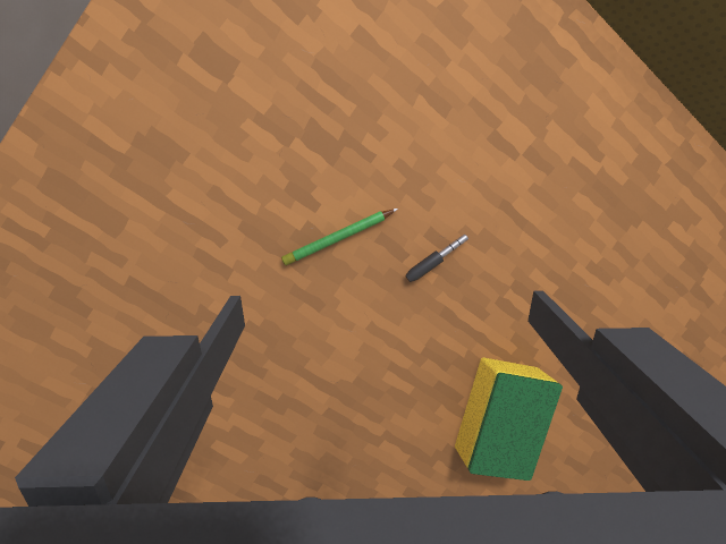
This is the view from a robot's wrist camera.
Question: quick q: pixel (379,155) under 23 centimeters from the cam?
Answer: Nope

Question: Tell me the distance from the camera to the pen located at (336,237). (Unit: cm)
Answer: 32.1 centimeters or so.

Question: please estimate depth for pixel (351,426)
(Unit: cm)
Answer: Somewhere near 36.5 centimeters.

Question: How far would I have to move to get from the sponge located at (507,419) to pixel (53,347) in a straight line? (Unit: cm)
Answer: Looks like 39.3 centimeters.

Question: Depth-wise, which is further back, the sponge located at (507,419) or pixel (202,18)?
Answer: I think the sponge located at (507,419).

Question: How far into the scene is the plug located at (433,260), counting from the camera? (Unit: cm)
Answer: 33.4 centimeters or so.

